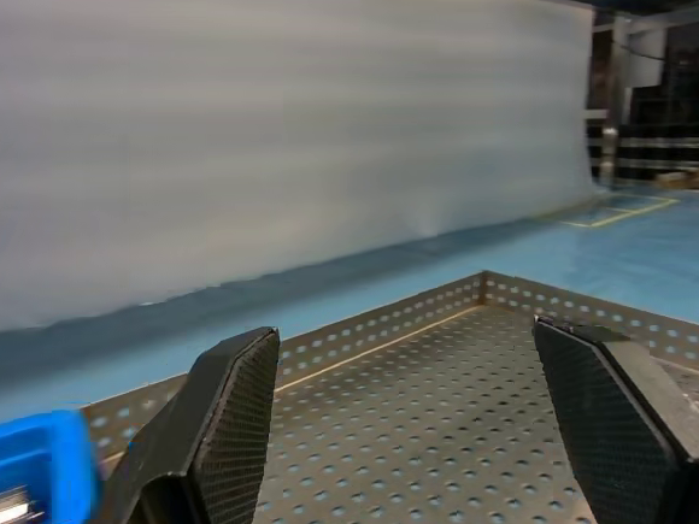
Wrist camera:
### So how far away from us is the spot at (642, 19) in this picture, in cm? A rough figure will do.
around 106 centimeters

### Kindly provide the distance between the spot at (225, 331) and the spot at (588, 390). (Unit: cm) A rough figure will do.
around 43 centimeters

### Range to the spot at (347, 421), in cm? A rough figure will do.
around 32 centimeters

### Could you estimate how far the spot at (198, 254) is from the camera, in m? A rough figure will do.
around 0.58 meters

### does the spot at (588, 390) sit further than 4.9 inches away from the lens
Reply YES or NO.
NO

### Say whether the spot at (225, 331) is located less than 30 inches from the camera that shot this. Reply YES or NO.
YES

